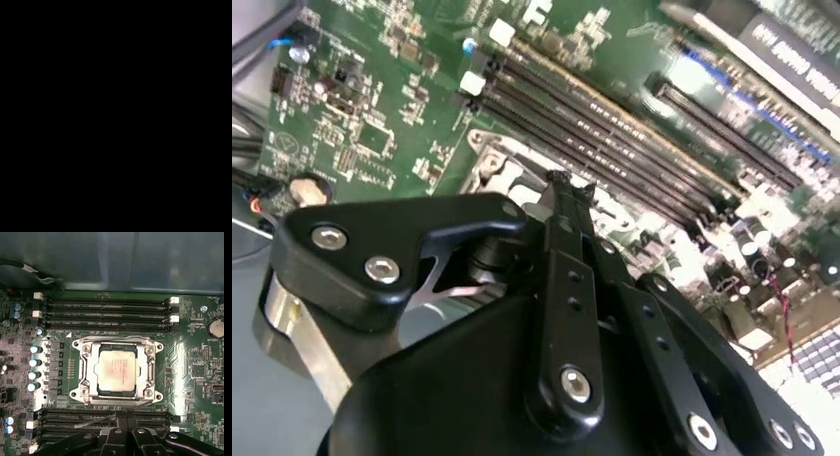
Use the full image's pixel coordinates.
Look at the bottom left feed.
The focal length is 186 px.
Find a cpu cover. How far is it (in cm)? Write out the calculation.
Location: (88, 372)
Edge pixels: (79, 370), (155, 371)
Size in pixels = sqrt((155 - 79)^2 + (371 - 370)^2) = 76 px
Physical size: about 8.2 cm
Distance from the camera = focal length * physical size / size in pixels = 186 * 8.2 / 76 = 20.1 cm
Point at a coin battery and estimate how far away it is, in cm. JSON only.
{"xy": [218, 328], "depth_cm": 20.7}
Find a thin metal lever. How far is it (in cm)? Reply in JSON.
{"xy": [93, 421], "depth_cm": 20.0}
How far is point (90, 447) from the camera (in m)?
0.099
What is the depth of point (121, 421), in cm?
13.4
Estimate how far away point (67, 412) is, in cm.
20.1
